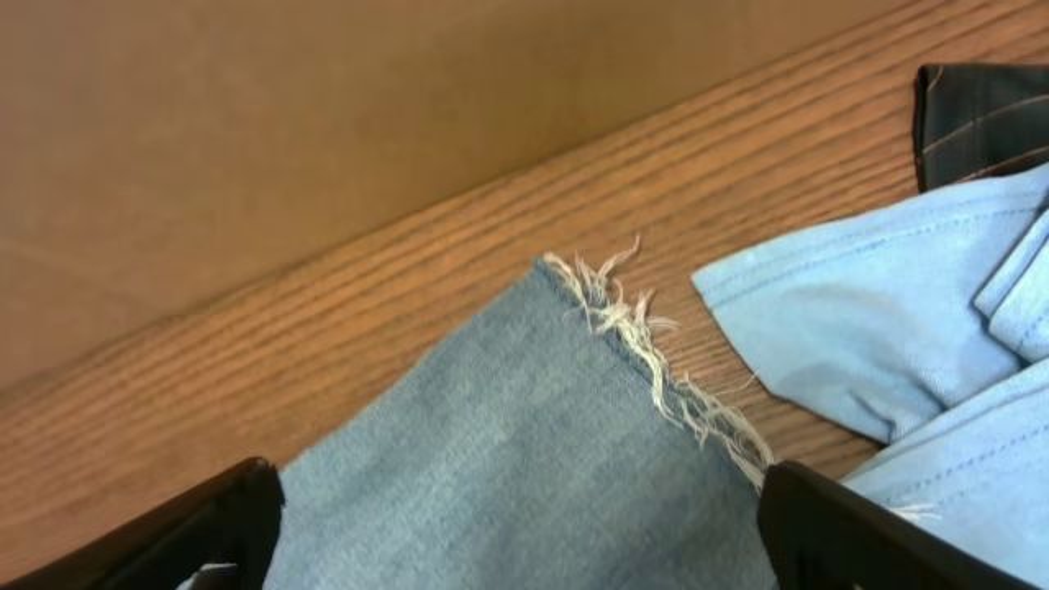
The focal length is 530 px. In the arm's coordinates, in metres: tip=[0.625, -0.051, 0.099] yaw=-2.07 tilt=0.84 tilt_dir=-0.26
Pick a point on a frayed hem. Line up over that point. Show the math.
Frayed hem: pixel (690, 407)
Where the gripper would land: (596, 497)
Offset right in the image ≈ 0.035 m
Offset up in the image ≈ 0.029 m
Image right, in the arm's axes = (cos(yaw), sin(yaw)) = (cos(-2.07), sin(-2.07)) = (-0.479, -0.878)
Image up, in the arm's axes = (-sin(yaw), cos(yaw)) = (0.878, -0.479)
Move = offset right × image right + offset up × image up = 0.035 × (-0.479, -0.878) + 0.029 × (0.878, -0.479) = (0.009, -0.045) m
Goal = tip + move = (0.625, -0.051) + (0.009, -0.045) = (0.634, -0.096) m
Distance to move = √(0.009² + (-0.045)²) = 0.046 m
Lined up before moving (within 0.02 m)? 0.046 ≥ 0.02, so no
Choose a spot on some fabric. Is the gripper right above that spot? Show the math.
Fabric: pixel (980, 100)
Where the gripper would land: (596, 497)
Offset right in the image ≈ 0.149 m
Offset up in the image ≈ 0.135 m
Image right, in the arm's axes = (cos(yaw), sin(yaw)) = (cos(-2.07), sin(-2.07)) = (-0.479, -0.878)
Image up, in the arm's axes = (-sin(yaw), cos(yaw)) = (0.878, -0.479)
Move = offset right × image right + offset up × image up = 0.149 × (-0.479, -0.878) + 0.135 × (0.878, -0.479) = (0.047, -0.195) m
Goal = tip + move = (0.625, -0.051) + (0.047, -0.195) = (0.672, -0.246) m
Distance to move = √(0.047² + (-0.195)²) = 0.201 m
Lined up (within 0.02 m)? 0.201 ≥ 0.02, so no
